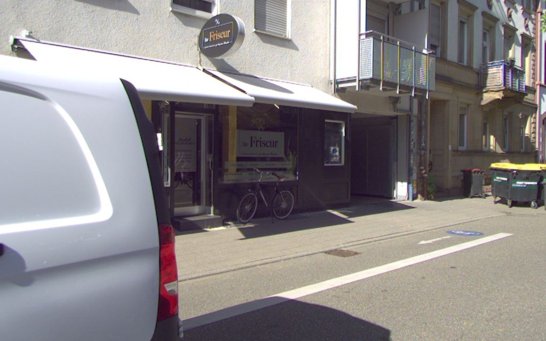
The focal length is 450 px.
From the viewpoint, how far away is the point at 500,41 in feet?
66.7

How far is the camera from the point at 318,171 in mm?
11874

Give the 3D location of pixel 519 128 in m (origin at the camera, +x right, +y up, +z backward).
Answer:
(11.62, 1.92, -22.22)

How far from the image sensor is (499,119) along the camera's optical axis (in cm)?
2040

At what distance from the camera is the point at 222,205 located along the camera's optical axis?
9.63 m

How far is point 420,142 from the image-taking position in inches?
616

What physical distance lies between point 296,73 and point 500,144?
13.3m

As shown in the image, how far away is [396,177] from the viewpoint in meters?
15.5

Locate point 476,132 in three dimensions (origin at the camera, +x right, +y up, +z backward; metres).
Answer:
(8.12, 1.46, -18.72)

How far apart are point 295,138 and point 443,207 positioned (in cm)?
522

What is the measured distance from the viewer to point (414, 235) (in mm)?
9476

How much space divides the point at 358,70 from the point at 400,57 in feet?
4.33

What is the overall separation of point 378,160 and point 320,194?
4.71 metres

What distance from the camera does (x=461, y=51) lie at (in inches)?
746

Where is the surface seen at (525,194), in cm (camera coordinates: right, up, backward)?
(788, -70, -1483)

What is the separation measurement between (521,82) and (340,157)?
36.4 ft

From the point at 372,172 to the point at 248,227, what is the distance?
26.4 ft

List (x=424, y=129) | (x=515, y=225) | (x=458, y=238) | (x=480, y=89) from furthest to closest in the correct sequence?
1. (x=480, y=89)
2. (x=424, y=129)
3. (x=515, y=225)
4. (x=458, y=238)

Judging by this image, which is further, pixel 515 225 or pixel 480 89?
pixel 480 89

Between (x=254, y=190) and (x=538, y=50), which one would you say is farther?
(x=538, y=50)

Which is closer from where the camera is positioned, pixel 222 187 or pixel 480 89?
pixel 222 187

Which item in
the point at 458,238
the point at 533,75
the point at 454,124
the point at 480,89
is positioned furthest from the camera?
the point at 533,75

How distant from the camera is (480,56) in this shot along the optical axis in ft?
62.0
